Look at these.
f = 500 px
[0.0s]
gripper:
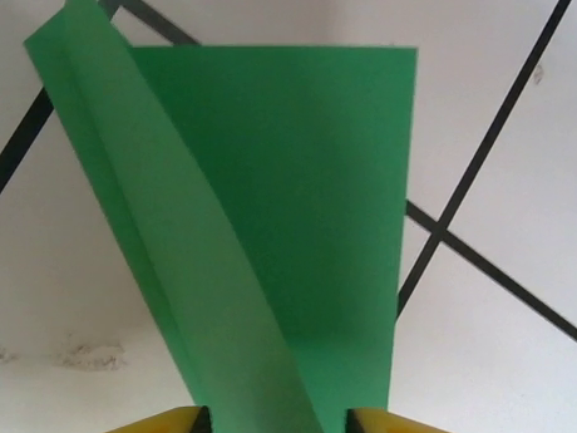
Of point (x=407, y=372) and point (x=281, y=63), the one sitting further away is point (x=407, y=372).
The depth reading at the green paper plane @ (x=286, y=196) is one hundred nineteen millimetres.
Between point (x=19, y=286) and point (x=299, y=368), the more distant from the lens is point (x=299, y=368).
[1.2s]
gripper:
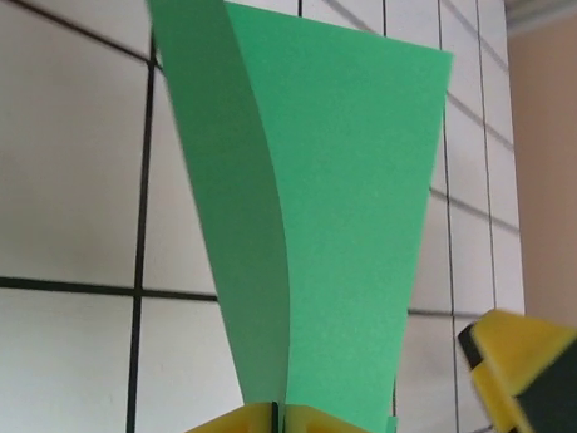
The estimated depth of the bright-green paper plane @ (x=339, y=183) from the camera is one hundred nine millimetres.
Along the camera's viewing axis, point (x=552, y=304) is six hundred five millimetres out.
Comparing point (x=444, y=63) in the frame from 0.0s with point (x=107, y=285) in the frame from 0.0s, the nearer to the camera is point (x=107, y=285) in the frame from 0.0s.
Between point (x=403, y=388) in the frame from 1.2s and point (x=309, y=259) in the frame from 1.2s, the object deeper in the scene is point (x=403, y=388) in the frame from 1.2s.
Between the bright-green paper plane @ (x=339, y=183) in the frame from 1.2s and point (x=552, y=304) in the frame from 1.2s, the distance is five hundred ninety-five millimetres.
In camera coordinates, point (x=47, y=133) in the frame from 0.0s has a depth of one hundred two millimetres.
